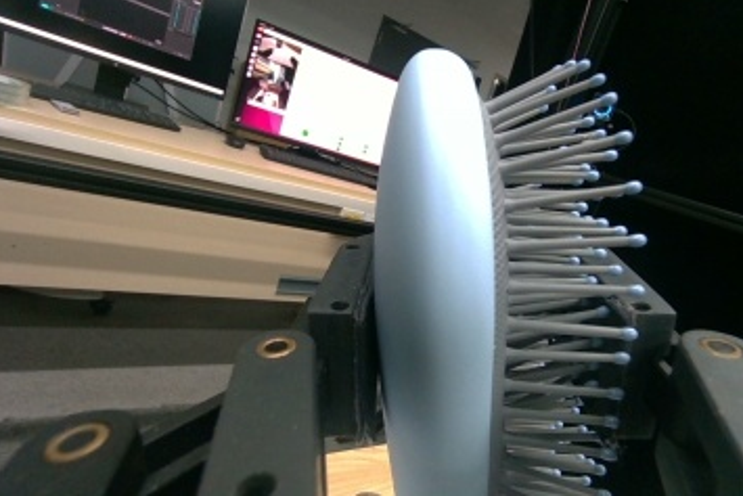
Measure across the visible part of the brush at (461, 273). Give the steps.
Actual size: about 4.7 cm
Edges: (375, 273), (620, 273)
Size in the image = 620 - 375 = 245 px
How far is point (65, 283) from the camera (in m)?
1.144
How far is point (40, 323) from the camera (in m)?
1.456
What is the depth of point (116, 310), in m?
1.654
